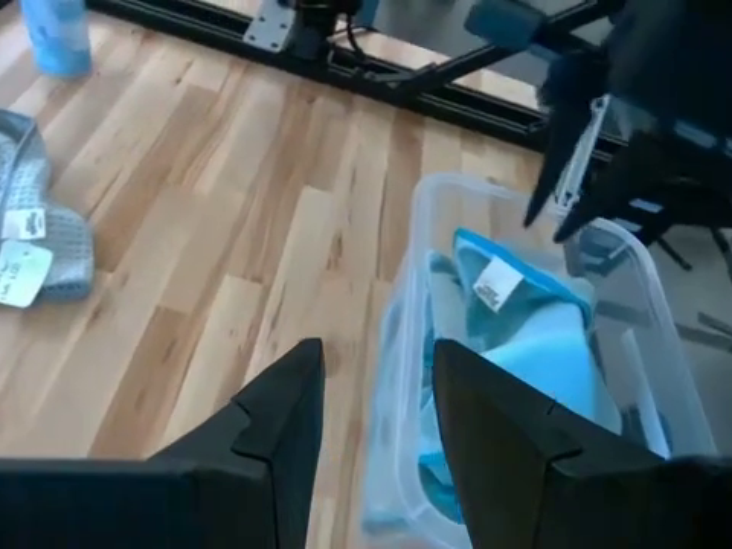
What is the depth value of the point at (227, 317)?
419 millimeters
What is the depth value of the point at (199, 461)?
56 millimeters
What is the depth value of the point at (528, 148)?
717 millimeters
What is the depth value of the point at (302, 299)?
453 millimeters
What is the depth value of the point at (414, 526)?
225 millimeters
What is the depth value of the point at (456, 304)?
361 millimeters
